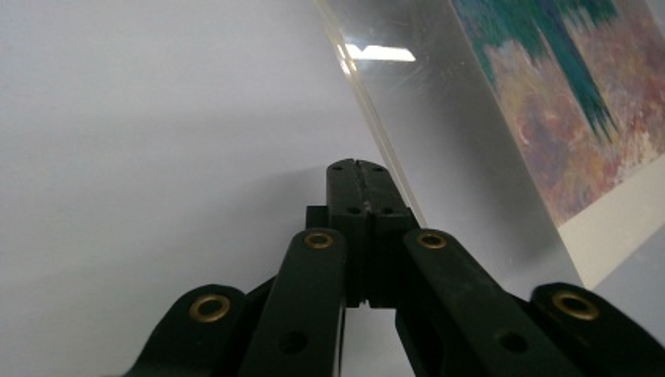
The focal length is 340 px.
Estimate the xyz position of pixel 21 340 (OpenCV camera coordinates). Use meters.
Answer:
(-0.087, 0.043, 0.095)

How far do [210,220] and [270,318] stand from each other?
0.08 meters

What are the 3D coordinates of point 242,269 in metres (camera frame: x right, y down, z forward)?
(-0.032, 0.029, 0.122)

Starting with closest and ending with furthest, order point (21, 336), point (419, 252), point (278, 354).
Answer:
point (278, 354), point (419, 252), point (21, 336)

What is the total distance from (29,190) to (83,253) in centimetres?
2.6

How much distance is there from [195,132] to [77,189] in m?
0.04

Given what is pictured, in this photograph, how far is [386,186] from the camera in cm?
9.3

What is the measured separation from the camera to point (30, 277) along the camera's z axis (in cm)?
9.9

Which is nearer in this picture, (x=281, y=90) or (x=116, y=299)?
(x=116, y=299)

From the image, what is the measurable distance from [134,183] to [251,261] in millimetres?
49

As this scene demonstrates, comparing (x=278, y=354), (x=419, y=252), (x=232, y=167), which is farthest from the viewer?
(x=232, y=167)

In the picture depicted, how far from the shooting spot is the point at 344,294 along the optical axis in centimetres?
6.8

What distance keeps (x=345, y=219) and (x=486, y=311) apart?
0.117 feet

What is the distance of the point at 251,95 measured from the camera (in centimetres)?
14.2

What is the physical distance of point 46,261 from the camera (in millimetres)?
102

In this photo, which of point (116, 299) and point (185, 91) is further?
point (185, 91)

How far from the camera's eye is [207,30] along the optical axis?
14.3 cm

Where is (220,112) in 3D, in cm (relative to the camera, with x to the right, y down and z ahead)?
(-4.4, -3.0, 13.5)

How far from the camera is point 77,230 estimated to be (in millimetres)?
107

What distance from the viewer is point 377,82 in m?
0.18

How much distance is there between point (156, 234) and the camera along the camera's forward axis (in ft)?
0.38

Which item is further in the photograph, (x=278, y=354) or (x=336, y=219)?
(x=336, y=219)
